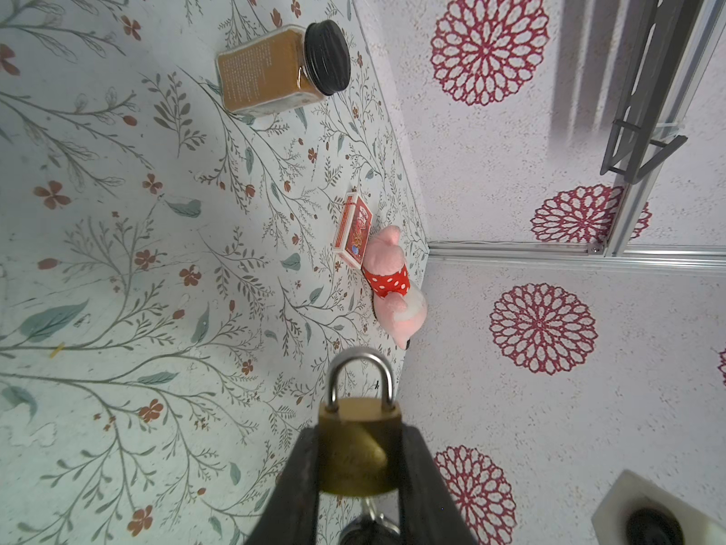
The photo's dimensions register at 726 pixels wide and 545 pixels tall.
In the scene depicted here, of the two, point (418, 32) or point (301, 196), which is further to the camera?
point (418, 32)

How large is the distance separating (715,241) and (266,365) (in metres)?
0.854

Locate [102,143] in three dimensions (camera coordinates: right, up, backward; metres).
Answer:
(-0.163, 0.075, -0.188)

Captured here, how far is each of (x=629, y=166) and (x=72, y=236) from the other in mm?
607

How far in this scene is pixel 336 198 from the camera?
1.382 ft

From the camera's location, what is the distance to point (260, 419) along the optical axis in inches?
12.60

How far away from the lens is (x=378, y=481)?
0.074 meters

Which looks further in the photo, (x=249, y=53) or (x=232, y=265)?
(x=232, y=265)

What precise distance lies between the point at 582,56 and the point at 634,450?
23.87 inches

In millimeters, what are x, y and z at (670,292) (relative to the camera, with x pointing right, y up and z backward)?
(629, -38, -631)

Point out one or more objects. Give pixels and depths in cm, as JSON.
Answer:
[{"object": "brass padlock", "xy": [359, 420], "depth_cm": 8.8}]

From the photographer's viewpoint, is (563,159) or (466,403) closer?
(563,159)

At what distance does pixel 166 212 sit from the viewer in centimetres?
22.4

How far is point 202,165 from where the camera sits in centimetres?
24.7

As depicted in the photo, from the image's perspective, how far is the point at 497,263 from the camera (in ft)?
2.658

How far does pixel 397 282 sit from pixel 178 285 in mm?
310

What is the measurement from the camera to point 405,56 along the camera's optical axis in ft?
1.708

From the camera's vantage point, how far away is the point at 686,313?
0.604m
